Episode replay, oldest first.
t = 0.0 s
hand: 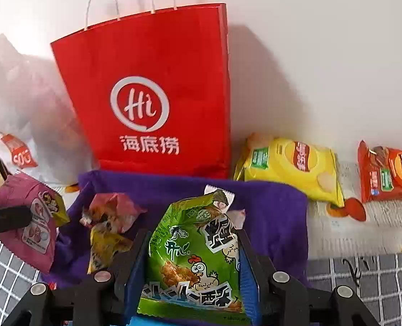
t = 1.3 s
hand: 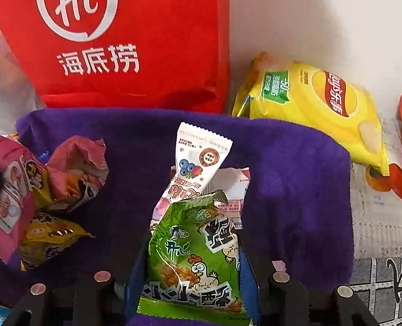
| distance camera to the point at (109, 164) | 203mm |
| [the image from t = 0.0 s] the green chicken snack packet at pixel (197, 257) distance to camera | 89mm |
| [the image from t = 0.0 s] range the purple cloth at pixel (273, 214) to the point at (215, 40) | 233mm |
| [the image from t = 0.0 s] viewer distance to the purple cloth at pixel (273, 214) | 293mm |
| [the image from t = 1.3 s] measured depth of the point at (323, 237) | 136mm |
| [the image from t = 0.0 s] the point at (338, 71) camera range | 297mm |
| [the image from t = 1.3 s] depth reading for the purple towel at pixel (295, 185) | 172mm |
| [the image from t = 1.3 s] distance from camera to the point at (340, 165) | 157mm |
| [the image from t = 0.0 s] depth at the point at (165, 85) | 249mm |
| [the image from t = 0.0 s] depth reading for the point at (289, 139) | 373mm |
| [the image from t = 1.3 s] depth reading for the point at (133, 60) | 164mm |
